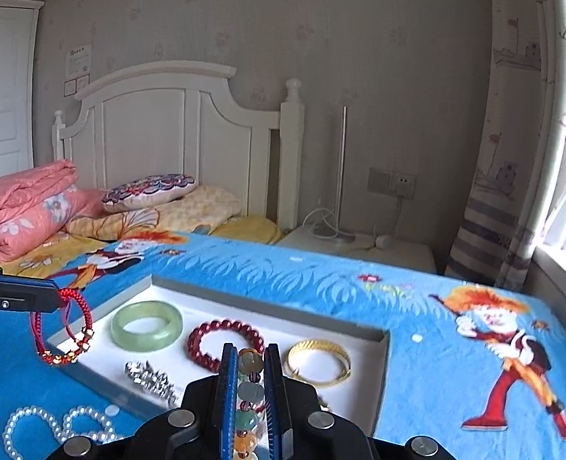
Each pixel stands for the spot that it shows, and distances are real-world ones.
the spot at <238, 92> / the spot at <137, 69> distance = 2 ft
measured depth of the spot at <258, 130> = 4 ft
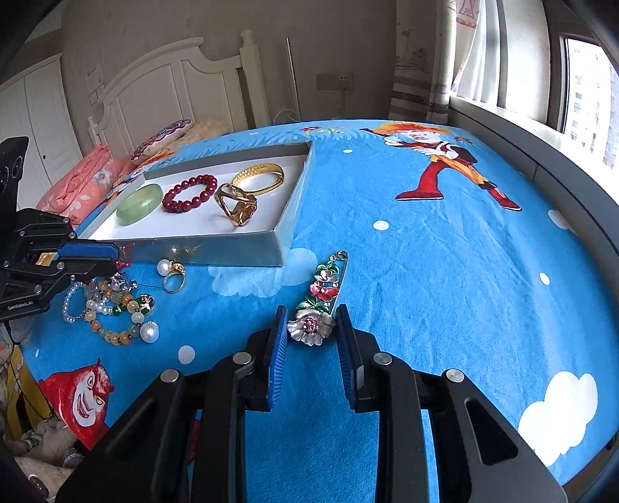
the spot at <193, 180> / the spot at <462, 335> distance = 1 ft
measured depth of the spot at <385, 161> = 1 ft
